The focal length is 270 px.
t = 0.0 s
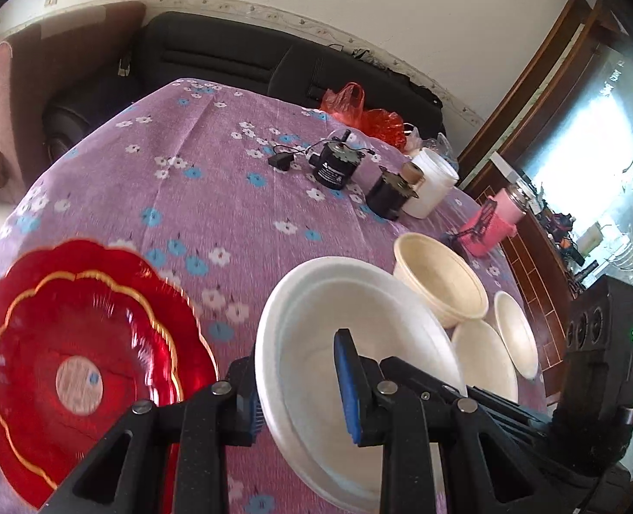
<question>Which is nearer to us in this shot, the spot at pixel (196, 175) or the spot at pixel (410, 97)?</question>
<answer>the spot at pixel (196, 175)</answer>
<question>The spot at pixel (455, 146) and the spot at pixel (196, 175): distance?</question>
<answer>1.904 metres</answer>
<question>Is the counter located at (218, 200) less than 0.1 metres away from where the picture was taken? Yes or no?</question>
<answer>no</answer>
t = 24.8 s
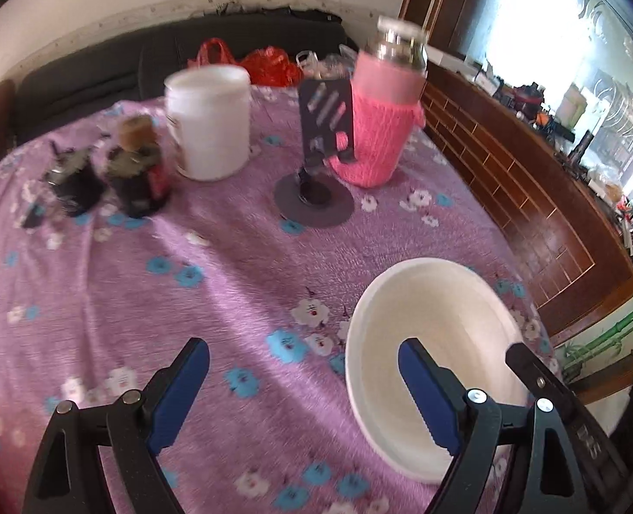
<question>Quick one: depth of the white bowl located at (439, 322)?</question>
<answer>0.193 metres</answer>
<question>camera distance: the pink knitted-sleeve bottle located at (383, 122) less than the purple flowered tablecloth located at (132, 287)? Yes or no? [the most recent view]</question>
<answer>no</answer>
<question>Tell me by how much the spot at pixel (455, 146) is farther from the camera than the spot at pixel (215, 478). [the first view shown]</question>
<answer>1.586 metres</answer>
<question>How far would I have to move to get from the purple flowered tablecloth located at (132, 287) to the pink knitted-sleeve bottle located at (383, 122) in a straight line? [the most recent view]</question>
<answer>0.261 metres</answer>
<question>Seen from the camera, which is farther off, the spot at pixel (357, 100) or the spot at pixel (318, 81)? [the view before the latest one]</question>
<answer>the spot at pixel (318, 81)</answer>
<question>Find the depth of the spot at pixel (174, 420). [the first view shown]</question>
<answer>0.064 metres</answer>
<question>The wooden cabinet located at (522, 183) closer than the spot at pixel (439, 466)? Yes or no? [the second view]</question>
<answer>no</answer>
